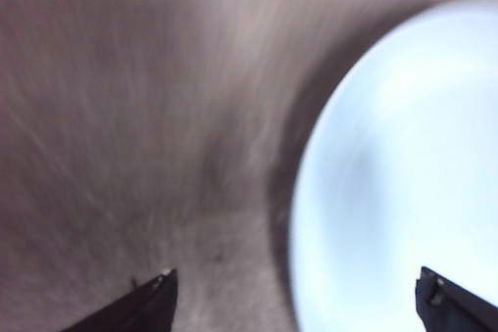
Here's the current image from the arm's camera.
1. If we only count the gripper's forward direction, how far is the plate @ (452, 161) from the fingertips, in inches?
3.2
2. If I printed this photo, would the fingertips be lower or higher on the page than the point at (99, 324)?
higher
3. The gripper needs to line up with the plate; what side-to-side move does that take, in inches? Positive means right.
2.8
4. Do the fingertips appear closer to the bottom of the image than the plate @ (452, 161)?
yes
